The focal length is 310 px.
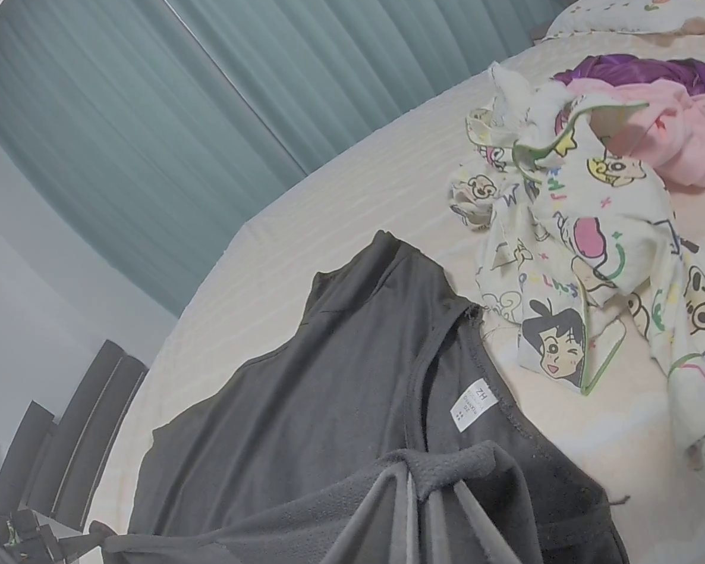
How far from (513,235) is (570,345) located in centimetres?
10.3

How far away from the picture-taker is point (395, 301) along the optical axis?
0.32 m

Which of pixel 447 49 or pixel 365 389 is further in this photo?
pixel 447 49

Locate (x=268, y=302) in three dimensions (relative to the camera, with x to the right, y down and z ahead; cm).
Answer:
(-14.7, 3.4, 53.8)

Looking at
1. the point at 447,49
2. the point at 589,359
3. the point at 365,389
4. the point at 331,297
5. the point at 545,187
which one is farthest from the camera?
the point at 447,49

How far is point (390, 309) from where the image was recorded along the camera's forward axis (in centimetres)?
30.9

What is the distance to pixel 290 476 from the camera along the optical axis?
0.23 meters

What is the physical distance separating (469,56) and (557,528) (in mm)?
1692

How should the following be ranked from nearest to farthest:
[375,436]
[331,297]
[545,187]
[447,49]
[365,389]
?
[545,187] < [375,436] < [365,389] < [331,297] < [447,49]

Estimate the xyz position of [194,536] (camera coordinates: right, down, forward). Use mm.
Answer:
(-164, 235, 228)

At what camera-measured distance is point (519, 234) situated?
0.649 ft

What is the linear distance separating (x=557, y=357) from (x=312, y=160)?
1655 millimetres

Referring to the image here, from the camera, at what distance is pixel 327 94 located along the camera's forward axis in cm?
140.0

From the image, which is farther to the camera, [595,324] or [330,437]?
[330,437]

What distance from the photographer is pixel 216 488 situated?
27.9cm

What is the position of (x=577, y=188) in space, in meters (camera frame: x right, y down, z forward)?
(0.139, -0.063, 0.159)

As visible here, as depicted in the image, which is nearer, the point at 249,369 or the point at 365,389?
the point at 365,389

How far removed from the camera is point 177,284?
227.8 centimetres

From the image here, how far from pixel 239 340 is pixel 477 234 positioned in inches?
15.95

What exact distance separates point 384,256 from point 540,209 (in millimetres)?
188

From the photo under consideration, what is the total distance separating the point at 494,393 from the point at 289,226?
0.75 m

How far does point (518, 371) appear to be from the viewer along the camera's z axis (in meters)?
0.18

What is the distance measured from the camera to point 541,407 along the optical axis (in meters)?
0.16
